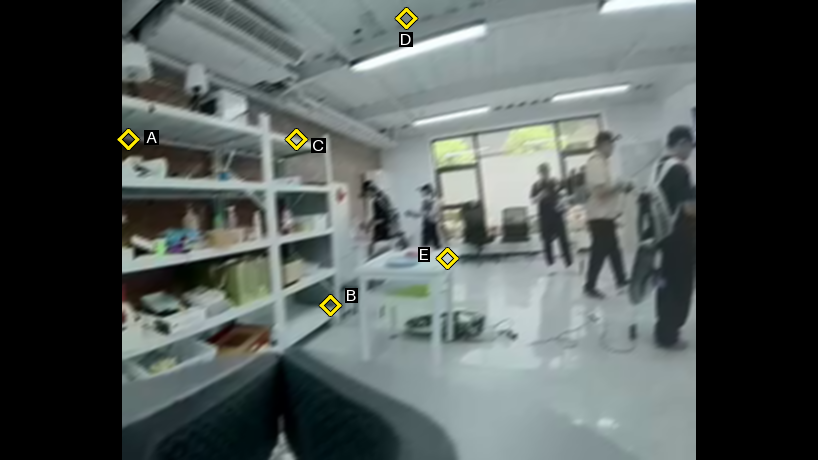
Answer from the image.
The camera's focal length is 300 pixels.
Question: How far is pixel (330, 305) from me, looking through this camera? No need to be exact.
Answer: About 3.2 m.

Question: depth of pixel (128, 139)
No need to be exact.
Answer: About 1.4 m.

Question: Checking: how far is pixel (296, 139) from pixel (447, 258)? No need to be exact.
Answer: About 1.6 m.

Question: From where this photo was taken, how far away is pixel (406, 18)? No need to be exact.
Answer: About 2.6 m.

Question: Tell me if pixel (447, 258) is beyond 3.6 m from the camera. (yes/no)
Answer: No.

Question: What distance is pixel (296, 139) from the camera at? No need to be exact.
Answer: About 2.5 m.

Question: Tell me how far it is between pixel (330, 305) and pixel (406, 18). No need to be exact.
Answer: About 3.0 m.

